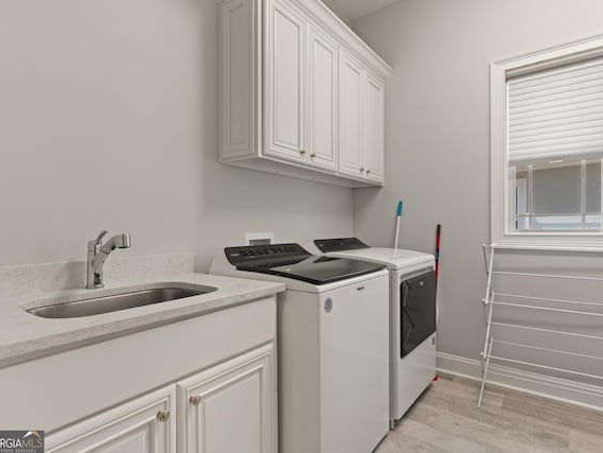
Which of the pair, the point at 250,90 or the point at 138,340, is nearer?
the point at 138,340

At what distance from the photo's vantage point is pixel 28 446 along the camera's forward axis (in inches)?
29.7

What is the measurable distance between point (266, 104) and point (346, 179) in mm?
1063

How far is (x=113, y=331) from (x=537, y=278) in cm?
240

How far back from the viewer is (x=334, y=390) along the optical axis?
1392mm

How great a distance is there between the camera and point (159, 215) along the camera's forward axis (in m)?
1.63

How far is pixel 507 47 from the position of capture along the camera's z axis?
2.26 m

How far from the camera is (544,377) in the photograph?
214 cm

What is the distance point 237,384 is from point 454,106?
235 centimetres

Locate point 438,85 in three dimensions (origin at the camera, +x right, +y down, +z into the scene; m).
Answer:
(1.05, -1.08, 2.55)

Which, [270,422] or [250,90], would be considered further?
[250,90]

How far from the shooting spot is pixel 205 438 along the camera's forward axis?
3.60ft

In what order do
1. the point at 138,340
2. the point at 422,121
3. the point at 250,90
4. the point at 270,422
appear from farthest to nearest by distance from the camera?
the point at 422,121, the point at 250,90, the point at 270,422, the point at 138,340

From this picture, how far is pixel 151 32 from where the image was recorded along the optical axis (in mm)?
1607

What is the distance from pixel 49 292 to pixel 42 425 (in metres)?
0.65

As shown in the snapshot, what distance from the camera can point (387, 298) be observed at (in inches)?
71.1

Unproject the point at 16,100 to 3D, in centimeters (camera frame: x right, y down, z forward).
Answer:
(-100, -44, 124)

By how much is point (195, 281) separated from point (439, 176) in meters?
1.95

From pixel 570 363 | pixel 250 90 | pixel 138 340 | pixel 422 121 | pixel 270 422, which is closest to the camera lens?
pixel 138 340

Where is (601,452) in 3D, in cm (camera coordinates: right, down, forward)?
(148, 111, 160)

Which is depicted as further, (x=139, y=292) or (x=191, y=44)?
(x=191, y=44)

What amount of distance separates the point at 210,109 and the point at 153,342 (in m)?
1.28

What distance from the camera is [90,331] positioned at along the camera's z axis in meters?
0.83
